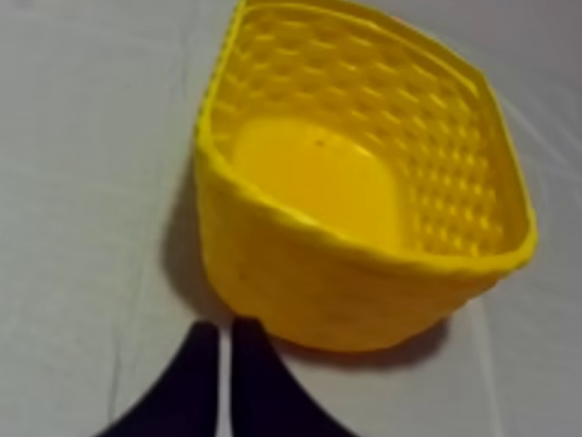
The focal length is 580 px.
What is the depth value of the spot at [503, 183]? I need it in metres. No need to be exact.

0.32 metres

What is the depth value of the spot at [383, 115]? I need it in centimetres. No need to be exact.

43 centimetres

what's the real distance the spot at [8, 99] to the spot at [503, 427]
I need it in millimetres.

387 millimetres

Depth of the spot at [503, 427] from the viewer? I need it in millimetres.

321 millimetres

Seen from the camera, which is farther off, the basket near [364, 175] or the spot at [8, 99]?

the basket near [364, 175]

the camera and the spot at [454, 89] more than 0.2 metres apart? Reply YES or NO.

YES

